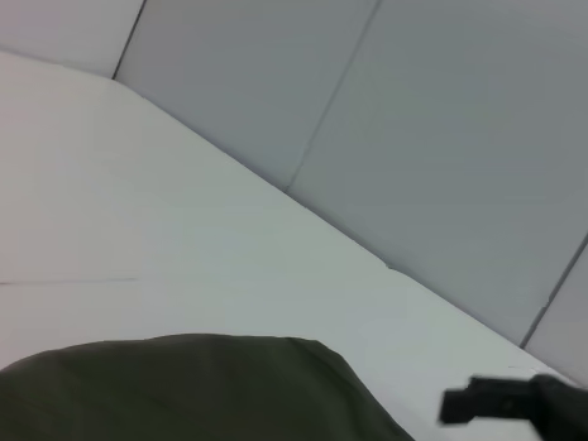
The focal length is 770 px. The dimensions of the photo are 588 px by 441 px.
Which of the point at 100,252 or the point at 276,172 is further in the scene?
the point at 276,172

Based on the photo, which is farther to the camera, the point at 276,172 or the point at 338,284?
the point at 276,172

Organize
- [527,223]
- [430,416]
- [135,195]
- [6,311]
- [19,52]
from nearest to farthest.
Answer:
[6,311], [430,416], [135,195], [527,223], [19,52]

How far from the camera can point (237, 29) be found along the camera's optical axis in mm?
1113

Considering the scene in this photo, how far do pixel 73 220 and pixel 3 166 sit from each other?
3.83 inches

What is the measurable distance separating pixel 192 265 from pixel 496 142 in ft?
1.433

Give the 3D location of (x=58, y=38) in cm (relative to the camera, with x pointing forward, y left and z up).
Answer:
(111.8, 33.9, 26.3)

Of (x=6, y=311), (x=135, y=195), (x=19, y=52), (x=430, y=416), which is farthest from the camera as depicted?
(x=19, y=52)

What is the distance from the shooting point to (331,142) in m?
1.040

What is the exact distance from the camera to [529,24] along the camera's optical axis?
90.3 centimetres

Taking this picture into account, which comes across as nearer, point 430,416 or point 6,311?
point 6,311

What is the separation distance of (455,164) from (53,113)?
1.600ft

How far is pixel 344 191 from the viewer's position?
1.031 metres

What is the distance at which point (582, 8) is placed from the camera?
34.34 inches

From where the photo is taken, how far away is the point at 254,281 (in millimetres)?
709

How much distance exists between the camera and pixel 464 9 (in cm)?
94.2

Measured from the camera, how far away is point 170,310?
1.881 feet

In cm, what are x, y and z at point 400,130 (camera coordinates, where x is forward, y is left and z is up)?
(98.8, -13.7, 11.6)

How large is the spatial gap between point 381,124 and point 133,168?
0.332m

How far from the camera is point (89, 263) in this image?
1.917ft

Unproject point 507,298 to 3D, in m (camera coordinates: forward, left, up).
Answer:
(0.923, -0.255, -0.094)

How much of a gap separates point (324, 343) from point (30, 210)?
0.867 feet

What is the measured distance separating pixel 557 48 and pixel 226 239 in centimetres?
44.2
